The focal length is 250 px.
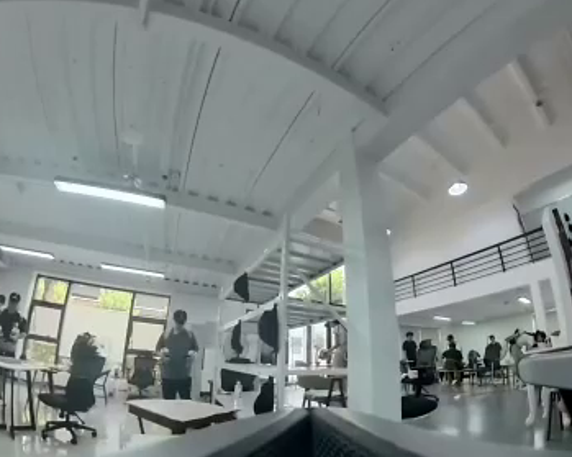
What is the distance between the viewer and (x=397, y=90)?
1.701m

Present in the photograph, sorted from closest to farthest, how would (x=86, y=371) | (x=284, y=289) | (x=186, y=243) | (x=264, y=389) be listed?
(x=264, y=389) < (x=284, y=289) < (x=86, y=371) < (x=186, y=243)

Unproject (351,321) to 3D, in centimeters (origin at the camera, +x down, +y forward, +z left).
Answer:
(56.5, 139.7, -40.1)

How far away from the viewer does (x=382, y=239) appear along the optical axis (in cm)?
162.8

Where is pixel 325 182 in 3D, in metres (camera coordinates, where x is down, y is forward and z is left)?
(-0.428, 2.290, -0.354)

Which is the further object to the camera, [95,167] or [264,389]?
[95,167]

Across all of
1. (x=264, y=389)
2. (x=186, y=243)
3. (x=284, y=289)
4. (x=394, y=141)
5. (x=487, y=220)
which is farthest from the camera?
(x=487, y=220)

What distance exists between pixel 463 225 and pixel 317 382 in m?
6.757

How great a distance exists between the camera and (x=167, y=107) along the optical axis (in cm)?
195.8

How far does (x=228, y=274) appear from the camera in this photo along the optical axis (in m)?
4.624

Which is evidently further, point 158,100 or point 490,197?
point 490,197

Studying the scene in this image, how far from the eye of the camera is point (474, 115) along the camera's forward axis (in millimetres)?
4901

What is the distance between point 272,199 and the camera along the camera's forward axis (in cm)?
303.0

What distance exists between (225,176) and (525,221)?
7960mm

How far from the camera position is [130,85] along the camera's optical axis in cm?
174.4

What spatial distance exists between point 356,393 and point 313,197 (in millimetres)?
1835

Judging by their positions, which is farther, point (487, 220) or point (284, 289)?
point (487, 220)

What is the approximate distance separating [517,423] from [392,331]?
2.154 meters

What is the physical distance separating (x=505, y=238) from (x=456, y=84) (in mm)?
6302

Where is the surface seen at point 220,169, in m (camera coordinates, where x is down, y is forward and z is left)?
(-0.625, 2.618, 0.679)

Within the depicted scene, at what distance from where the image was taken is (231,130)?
7.177 feet

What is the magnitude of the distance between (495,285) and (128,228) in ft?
26.750

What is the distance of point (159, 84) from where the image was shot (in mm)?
1770
